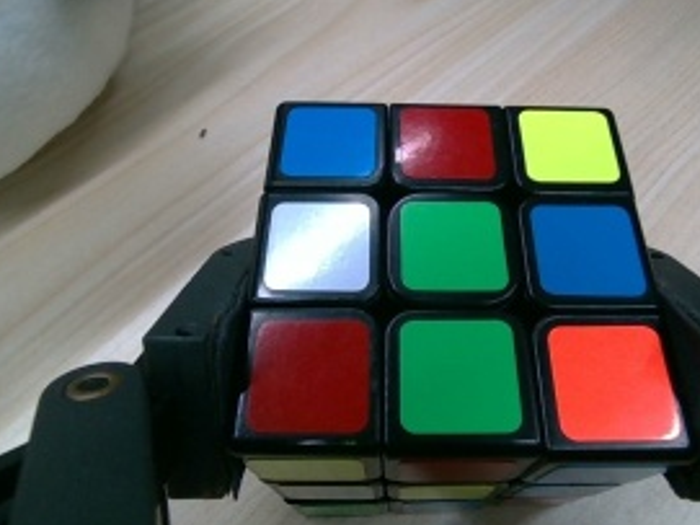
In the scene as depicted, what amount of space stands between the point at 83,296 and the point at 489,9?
0.510 ft

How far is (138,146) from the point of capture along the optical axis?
0.17 meters

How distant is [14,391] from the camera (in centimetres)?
13.2

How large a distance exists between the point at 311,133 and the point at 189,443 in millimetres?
43

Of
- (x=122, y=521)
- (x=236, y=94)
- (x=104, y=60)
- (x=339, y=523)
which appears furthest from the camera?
(x=236, y=94)

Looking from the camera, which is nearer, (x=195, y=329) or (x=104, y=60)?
(x=195, y=329)

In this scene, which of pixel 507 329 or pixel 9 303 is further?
pixel 9 303

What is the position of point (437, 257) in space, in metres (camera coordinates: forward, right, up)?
(0.070, 0.011, 0.001)

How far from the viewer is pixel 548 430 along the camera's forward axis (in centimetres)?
5.9

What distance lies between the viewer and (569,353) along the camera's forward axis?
0.208 feet

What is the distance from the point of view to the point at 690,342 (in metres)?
0.06

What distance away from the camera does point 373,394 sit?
0.06 meters

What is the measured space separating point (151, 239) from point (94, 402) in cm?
9.3

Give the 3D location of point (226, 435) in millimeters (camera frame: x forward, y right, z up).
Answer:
(66, -14, -20)

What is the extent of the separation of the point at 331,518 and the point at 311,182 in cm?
7.3

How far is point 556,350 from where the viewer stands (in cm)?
6.4

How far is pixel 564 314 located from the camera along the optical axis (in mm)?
66

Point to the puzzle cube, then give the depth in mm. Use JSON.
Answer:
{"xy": [455, 280], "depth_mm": 68}
